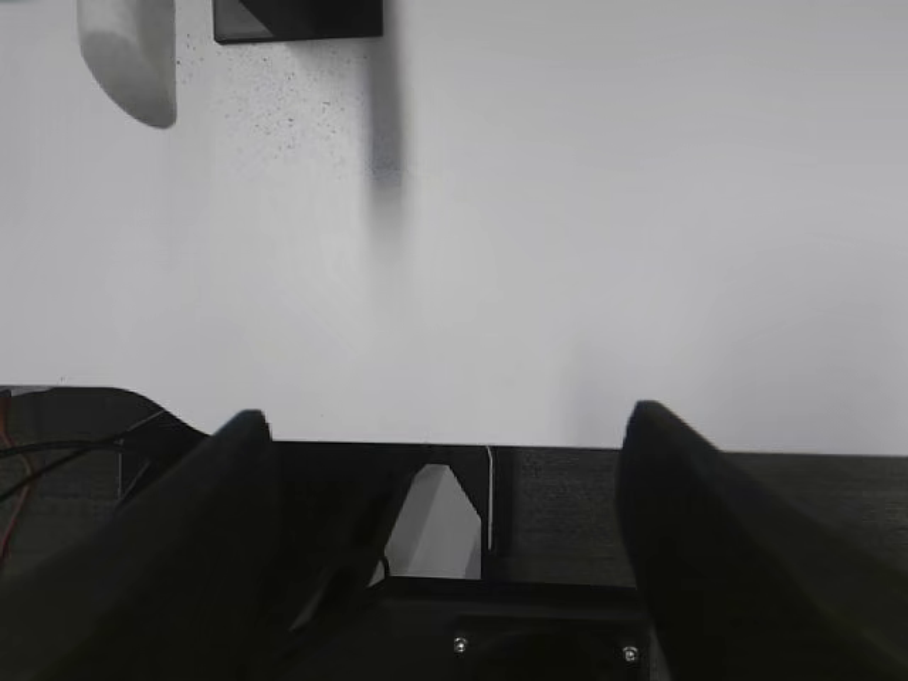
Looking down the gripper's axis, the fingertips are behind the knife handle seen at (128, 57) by 3.4 inches.
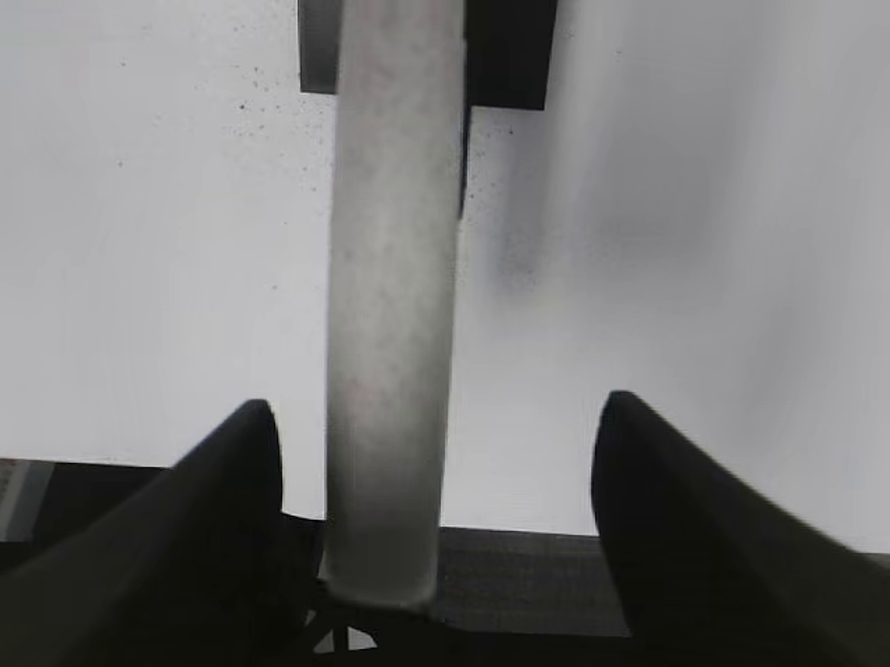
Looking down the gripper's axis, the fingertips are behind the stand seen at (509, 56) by 4.7 inches.
